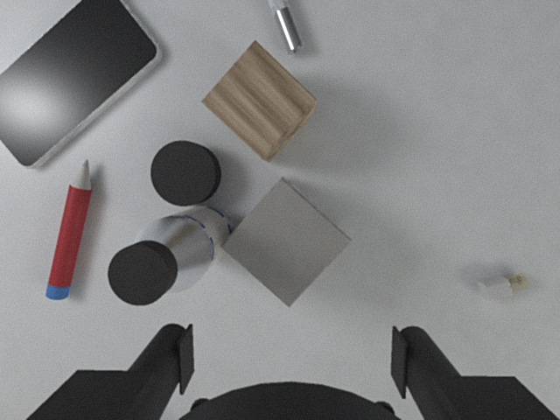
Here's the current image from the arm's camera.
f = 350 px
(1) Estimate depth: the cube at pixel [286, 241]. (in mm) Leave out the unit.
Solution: 236
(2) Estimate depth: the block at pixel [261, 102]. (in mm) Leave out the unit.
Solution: 224
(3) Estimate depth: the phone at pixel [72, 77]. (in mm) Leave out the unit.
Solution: 287
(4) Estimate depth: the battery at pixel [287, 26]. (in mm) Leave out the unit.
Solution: 270
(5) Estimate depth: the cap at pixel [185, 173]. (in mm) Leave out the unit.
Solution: 276
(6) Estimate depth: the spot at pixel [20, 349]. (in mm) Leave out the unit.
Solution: 322
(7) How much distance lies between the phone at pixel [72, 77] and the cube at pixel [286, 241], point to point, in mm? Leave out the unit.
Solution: 224
